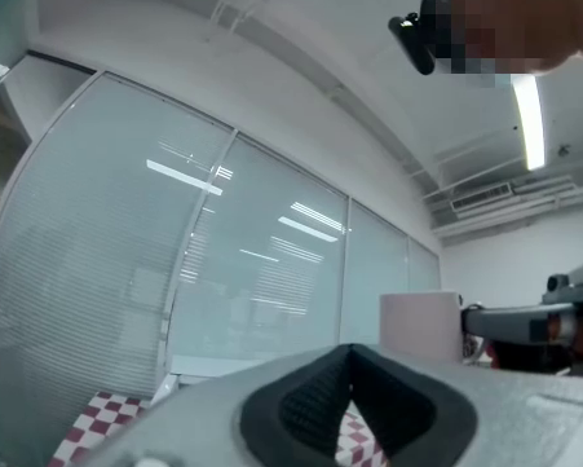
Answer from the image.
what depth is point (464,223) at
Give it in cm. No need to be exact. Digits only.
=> 257
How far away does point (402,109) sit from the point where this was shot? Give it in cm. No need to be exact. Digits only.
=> 203
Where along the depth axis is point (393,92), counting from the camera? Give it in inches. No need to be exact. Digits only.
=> 75
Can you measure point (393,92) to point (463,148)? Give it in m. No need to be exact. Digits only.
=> 1.40
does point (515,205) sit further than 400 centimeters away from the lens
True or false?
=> False.
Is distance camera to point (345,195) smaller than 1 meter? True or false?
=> False.
